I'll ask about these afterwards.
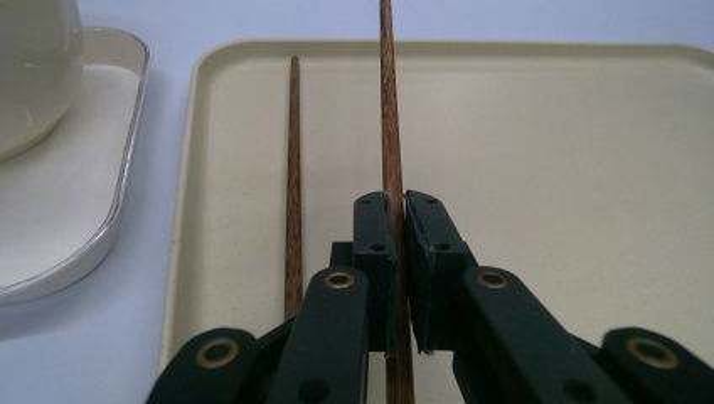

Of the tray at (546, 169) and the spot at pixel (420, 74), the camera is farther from the spot at pixel (420, 74).
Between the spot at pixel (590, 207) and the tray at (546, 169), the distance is 2.8 centimeters.
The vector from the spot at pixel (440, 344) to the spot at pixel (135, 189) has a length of 13.5 centimeters.
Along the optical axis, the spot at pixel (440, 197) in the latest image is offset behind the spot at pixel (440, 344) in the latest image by 8.6 centimeters.
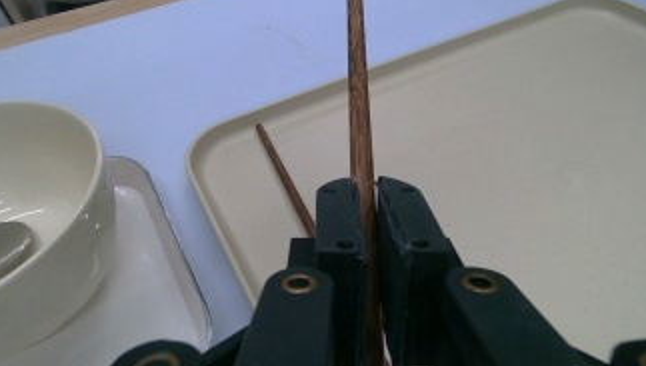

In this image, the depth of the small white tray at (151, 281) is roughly 21.0 centimeters.
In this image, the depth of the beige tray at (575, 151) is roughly 26.2 centimeters.
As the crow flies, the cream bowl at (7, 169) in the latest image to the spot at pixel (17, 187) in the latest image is 1.0 centimeters.
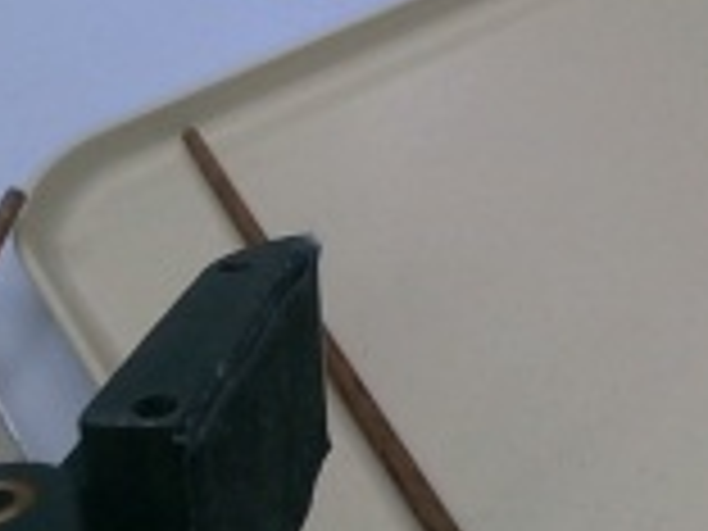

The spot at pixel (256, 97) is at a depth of 28.9 centimeters.
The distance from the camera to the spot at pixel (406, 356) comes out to 22.5 centimeters.
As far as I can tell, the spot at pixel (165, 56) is 31.4 centimeters from the camera.
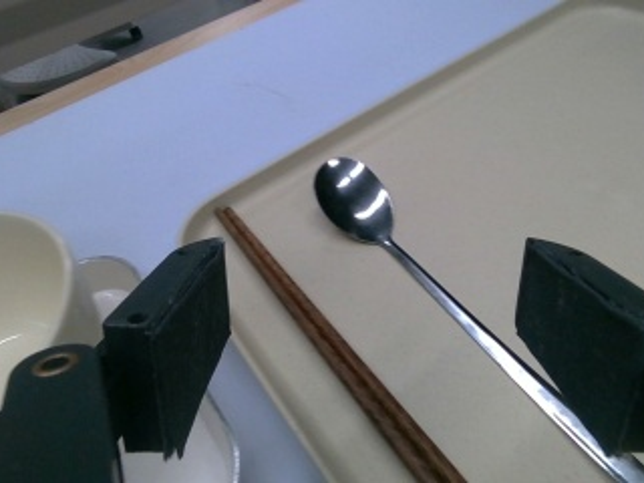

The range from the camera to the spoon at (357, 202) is 21.6 centimeters.
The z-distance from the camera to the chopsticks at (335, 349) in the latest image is 17.7 centimeters.
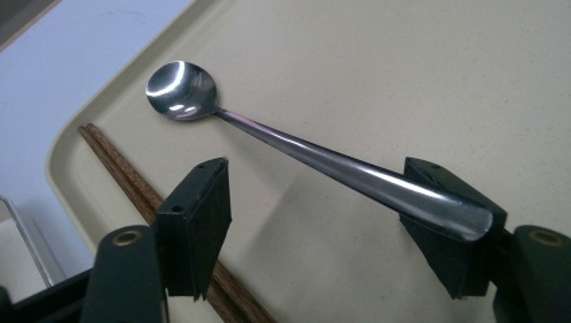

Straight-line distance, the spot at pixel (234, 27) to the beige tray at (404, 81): 11.9 centimeters.
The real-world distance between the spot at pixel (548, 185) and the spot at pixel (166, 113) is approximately 17.5 centimeters.
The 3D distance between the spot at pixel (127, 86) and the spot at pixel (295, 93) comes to 12.1 centimeters.
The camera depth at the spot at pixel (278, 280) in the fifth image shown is 11.3 centimeters.
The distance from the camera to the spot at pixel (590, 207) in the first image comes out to 17.3 centimeters.
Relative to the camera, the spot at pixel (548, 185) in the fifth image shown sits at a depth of 10.1 centimeters.
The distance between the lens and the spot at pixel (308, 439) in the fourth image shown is 15.3 centimeters.
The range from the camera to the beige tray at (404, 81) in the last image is 13.7 centimeters.
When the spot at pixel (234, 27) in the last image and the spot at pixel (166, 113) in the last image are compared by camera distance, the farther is the spot at pixel (234, 27) in the last image.
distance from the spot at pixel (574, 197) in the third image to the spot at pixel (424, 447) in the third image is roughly 8.4 centimeters
